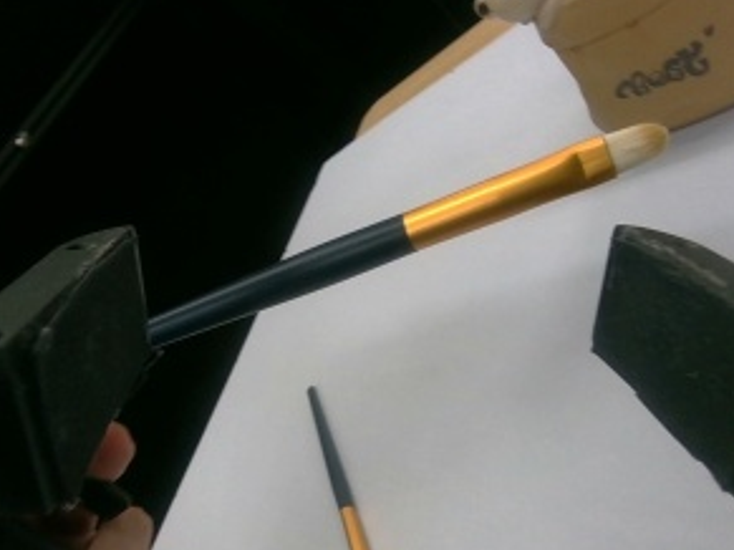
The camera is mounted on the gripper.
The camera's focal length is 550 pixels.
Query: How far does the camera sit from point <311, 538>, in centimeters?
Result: Looks like 28.4 cm.
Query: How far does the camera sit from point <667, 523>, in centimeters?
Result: Looks like 16.3 cm.
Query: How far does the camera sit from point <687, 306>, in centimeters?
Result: Looks like 7.9 cm.
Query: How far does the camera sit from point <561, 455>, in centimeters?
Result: Looks like 20.0 cm.
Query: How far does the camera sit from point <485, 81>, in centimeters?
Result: Looks like 40.6 cm.
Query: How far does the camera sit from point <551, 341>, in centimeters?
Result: Looks like 23.1 cm.
